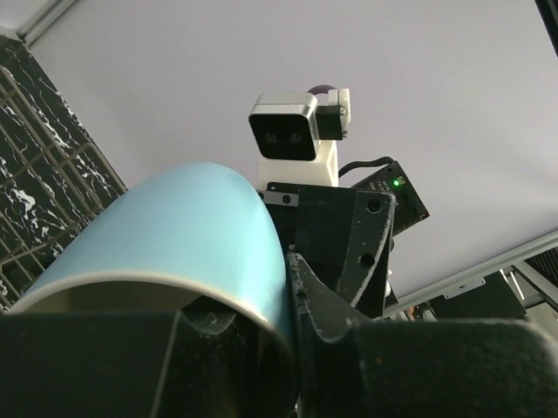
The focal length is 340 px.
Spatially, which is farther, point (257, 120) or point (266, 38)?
point (266, 38)

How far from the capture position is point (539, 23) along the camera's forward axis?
658mm

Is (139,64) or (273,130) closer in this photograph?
(273,130)

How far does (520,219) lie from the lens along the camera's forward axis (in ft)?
2.536

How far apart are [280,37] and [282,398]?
2.518 ft

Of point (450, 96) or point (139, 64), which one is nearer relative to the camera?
point (450, 96)

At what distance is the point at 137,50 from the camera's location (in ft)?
2.567

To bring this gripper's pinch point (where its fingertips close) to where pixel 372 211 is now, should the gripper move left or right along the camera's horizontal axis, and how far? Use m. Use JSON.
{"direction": "right", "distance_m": 0.058}

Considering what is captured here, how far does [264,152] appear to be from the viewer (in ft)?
0.809

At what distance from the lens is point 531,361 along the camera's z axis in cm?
3.1

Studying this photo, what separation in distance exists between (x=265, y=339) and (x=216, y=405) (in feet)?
0.117

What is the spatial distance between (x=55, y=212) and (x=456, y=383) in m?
0.727

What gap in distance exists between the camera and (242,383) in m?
0.078

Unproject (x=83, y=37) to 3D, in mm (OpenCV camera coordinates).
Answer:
(-463, -413, 790)

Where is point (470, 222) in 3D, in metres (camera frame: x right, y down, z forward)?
(0.445, 0.024, 0.789)

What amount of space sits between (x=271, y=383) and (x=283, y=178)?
0.550ft

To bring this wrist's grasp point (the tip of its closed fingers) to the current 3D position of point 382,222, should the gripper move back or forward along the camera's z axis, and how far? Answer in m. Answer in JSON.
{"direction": "forward", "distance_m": 0.049}

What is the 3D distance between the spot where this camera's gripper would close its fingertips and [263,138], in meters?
0.113

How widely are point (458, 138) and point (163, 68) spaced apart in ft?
2.247

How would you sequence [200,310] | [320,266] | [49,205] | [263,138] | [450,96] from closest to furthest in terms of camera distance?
[200,310], [320,266], [263,138], [49,205], [450,96]

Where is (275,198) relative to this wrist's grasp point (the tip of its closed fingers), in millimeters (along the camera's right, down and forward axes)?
(-1, -29, 92)

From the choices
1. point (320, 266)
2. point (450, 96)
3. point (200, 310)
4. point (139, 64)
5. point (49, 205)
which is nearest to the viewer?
point (200, 310)

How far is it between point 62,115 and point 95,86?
113mm

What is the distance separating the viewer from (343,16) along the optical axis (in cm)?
70.2

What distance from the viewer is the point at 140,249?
86mm

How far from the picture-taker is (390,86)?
72.6 cm

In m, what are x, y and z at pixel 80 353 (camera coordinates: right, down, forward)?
(-0.019, 0.013, 0.031)
